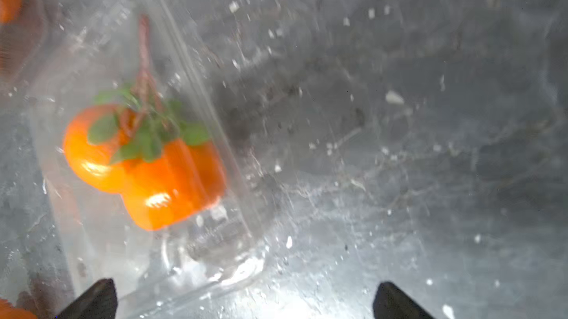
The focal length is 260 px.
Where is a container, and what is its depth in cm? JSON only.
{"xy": [189, 257], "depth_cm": 21.4}
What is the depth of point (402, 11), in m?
0.15
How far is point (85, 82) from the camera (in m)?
0.28
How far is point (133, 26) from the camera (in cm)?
24.8
